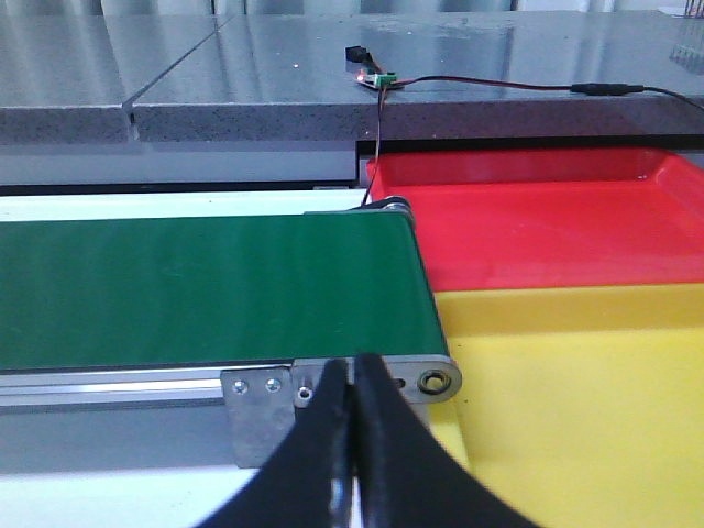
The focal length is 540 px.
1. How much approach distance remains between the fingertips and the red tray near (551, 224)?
0.391 meters.
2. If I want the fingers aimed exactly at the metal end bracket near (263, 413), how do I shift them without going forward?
Left 0.046 meters; down 0.096 meters.
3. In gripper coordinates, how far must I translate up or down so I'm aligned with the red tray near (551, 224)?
Down 0.085 meters.
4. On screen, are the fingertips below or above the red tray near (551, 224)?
Below.
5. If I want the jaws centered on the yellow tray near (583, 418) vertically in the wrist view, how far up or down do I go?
Down 0.128 meters.
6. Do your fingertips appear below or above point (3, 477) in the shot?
Above.
